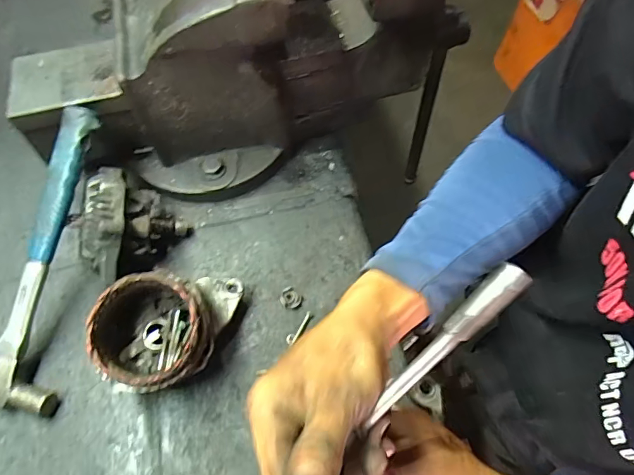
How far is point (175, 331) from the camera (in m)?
0.41
